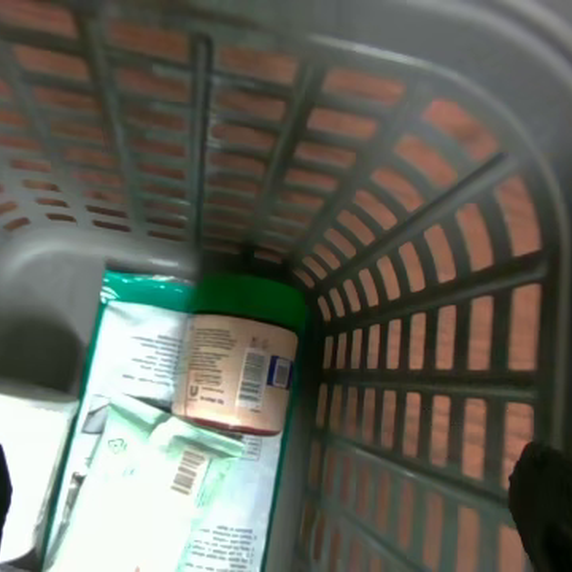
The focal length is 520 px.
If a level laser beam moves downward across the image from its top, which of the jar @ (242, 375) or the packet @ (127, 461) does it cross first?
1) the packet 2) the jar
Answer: 2
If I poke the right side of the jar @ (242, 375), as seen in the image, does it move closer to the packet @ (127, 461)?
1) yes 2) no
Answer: 1
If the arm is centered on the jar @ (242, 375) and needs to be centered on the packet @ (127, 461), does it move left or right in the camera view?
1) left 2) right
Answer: 1
